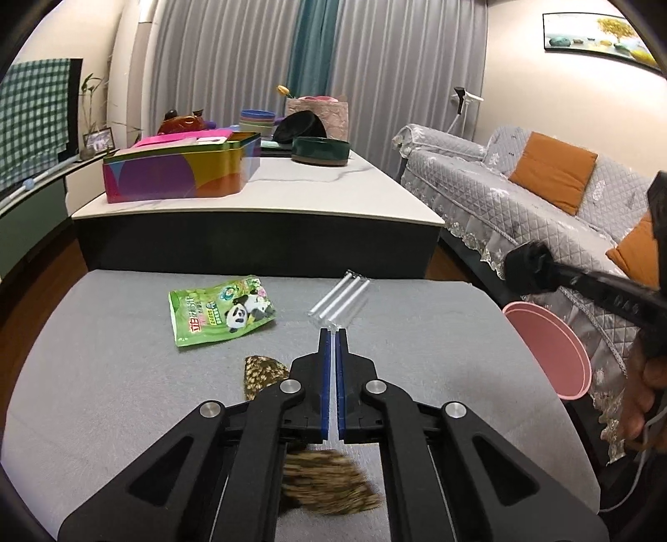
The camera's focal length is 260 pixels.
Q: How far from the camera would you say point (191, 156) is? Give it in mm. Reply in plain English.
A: Along the camera's viewing axis, point (191, 156) is 272 mm out.
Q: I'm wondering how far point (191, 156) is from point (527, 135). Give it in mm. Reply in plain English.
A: The distance separating point (527, 135) and point (191, 156) is roughly 1894 mm.
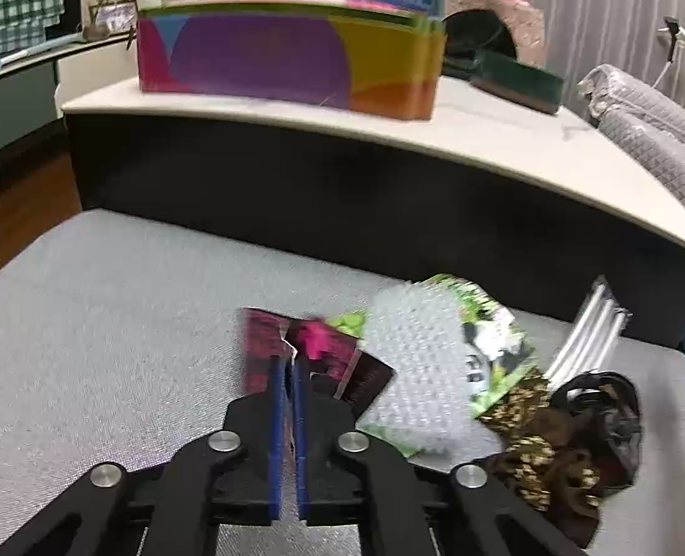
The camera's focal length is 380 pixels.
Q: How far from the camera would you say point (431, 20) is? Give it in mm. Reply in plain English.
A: Along the camera's viewing axis, point (431, 20) is 205 mm out.
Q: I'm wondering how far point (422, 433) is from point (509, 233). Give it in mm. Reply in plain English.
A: The distance separating point (509, 233) and point (422, 433) is roughly 140 mm.
